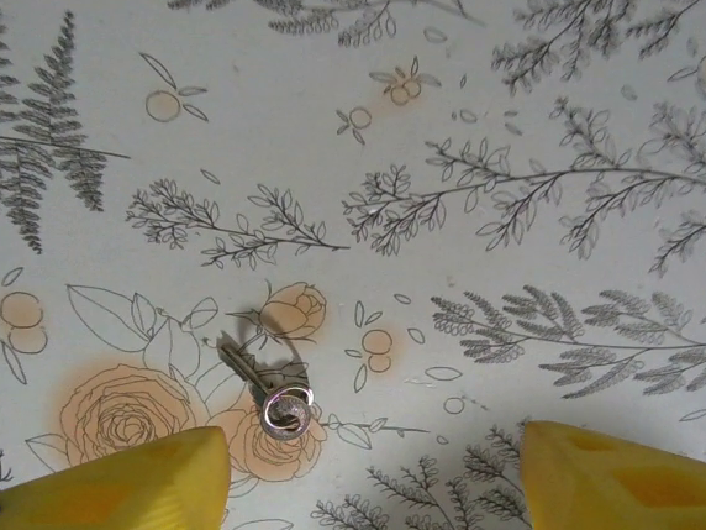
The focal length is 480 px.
- point (467, 246) distance from viewpoint: 14.1 cm
- point (557, 164) z-depth: 14.0 cm
- point (177, 27) distance to camera: 12.5 cm
- camera range to point (145, 340): 13.6 cm
- lens-to-point (214, 373) distance: 14.0 cm
- depth to point (578, 232): 14.4 cm
- point (177, 27) to point (145, 340) dist: 8.4 cm
